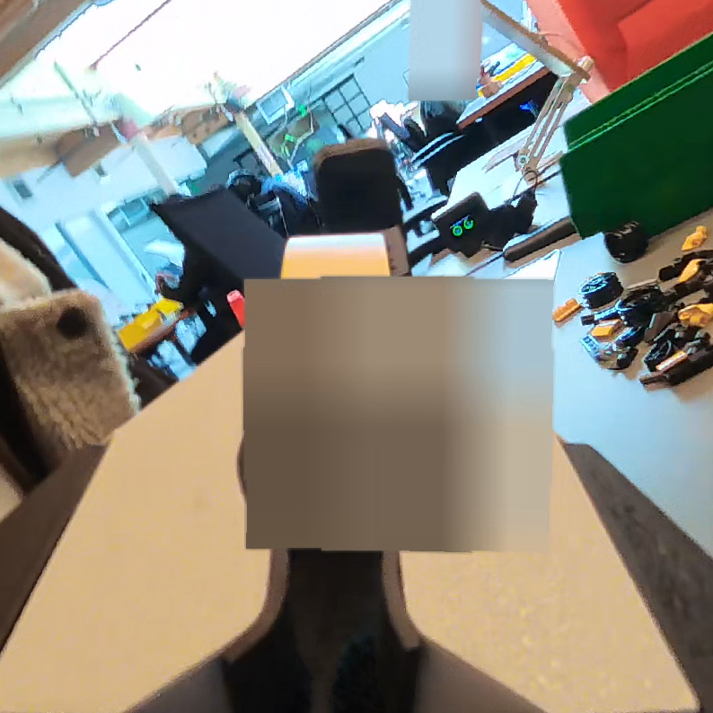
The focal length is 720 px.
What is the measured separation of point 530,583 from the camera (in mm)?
76

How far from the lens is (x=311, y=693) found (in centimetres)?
29.1

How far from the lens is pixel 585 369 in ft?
1.580

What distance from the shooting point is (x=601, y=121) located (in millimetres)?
786

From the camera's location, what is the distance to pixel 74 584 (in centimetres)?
7.4

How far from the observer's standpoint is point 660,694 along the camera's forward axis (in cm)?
6.5
